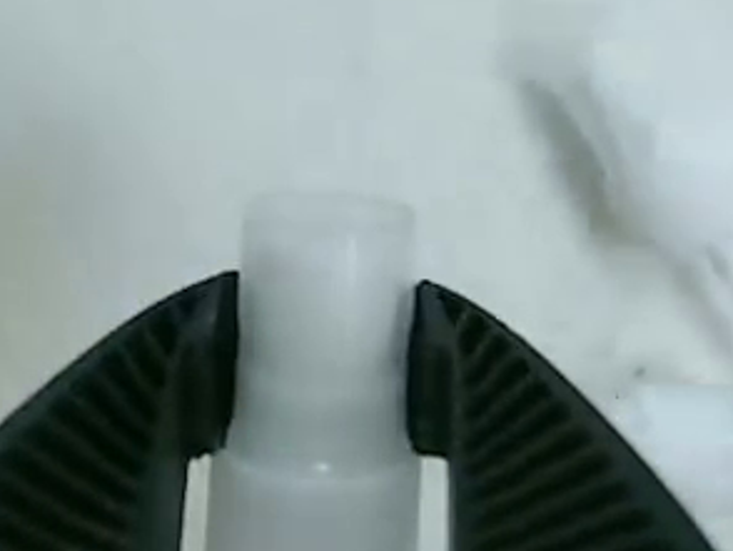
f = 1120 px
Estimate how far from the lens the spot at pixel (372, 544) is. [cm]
About 14.2 cm

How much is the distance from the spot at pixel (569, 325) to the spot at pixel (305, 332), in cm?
About 8.4 cm

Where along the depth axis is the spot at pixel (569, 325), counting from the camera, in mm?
About 208 mm

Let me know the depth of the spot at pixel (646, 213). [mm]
About 202 mm

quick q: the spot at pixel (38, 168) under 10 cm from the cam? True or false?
False

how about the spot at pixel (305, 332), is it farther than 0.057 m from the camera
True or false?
True

